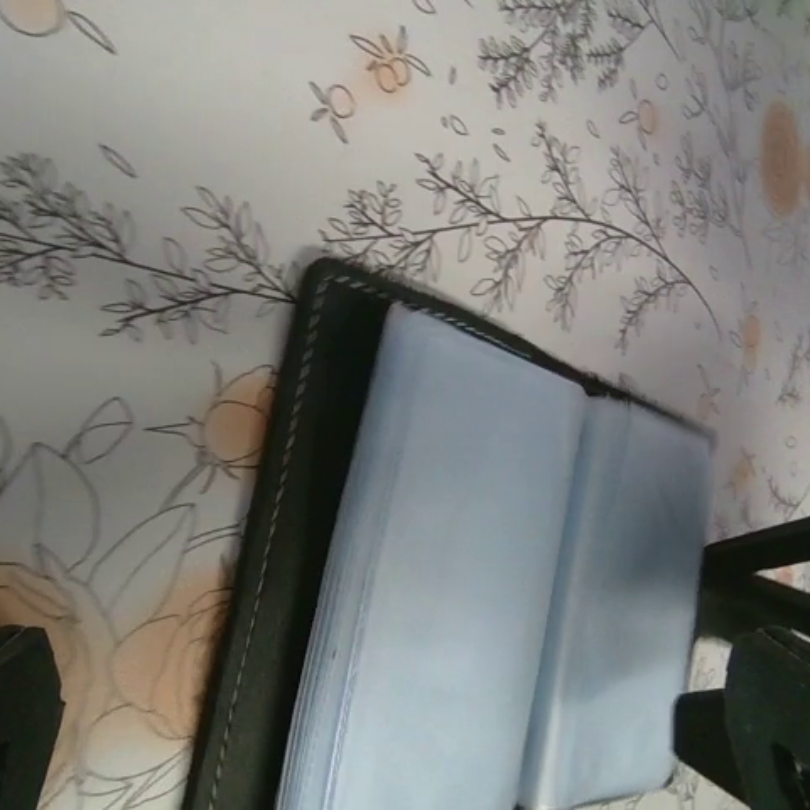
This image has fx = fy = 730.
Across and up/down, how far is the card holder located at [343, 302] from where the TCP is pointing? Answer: Left 0.9 centimetres, up 3.3 centimetres.
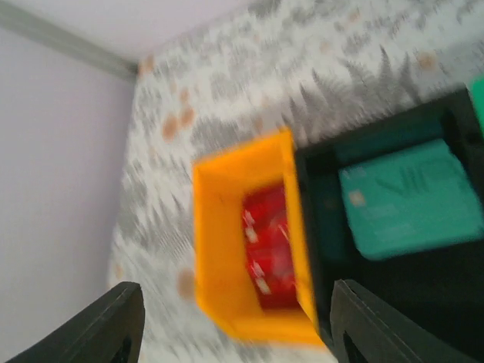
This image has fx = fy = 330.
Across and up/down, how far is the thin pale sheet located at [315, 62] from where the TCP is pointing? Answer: Right 7.8 centimetres, up 3.5 centimetres.
